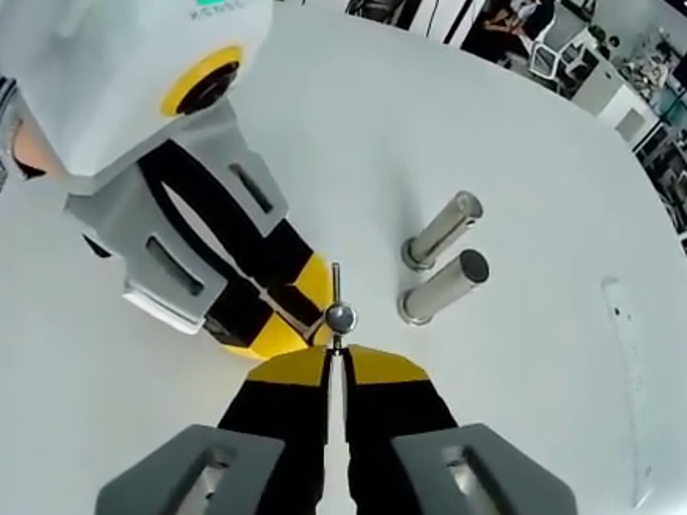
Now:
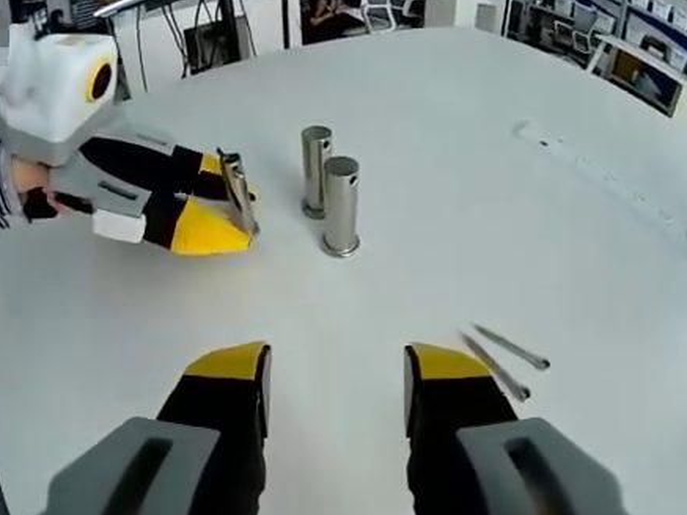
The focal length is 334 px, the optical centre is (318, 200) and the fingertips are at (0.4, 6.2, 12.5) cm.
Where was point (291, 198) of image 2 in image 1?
[397, 228]
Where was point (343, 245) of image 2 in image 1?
[417, 315]
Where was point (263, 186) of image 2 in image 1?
[373, 195]
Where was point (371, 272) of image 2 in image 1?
[424, 354]
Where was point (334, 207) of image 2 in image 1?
[439, 292]
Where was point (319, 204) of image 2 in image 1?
[422, 257]
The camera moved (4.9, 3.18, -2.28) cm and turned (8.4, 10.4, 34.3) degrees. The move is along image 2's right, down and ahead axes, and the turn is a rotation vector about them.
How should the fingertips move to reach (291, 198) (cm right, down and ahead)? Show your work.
Same point in image 1: (397, 228)
Lens distortion: small
Corrected for the turn = (397, 228) rotated by (-8.4, -10.4, -34.3) degrees = (355, 242)
Parallax in x = 355 - 291 = 64 px
Pixels from centre = 355 - 318 = 37 px
Depth = (focal length * move right - pixels from centre * move ahead) / parallax = (334 * 4.9 - 37 * (-2.28)) / 64 = (1636.6 - (-84.36)) / 64 = 1720.96 / 64 = 26.9 cm
Right of the camera = (x - centre x) * depth / focal length = (291 - 318) * 26.9 / 334 = -2.2 cm
Down from the camera = (y - centre y) * depth / focal length = (198 - 200) * 26.9 / 334 = -0.2 cm
Offset = (right, down, depth) - fingertips = (-2.2, -0.2, 26.9) - (0.4, 6.2, 12.5) = (-2.6, -6.4, 14.4) cm
Would closing now pinch that exact spot? no
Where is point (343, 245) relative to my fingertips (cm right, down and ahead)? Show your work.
Same point in image 1: (417, 315)
Lens distortion: too large to triangulate
Depth by eye ≈ 21.1 cm
Right of the camera = (x - centre x) * depth / focal length = (343 - 318) * 21.1 / 334 = 1.6 cm
Down from the camera = (y - centre y) * depth / focal length = (245 - 200) * 21.1 / 334 = 2.8 cm
Offset = (right, down, depth) - fingertips = (1.6, 2.8, 21.1) - (0.4, 6.2, 12.5) = (1.2, -3.4, 8.6) cm
Would closing now pinch that exact spot? no
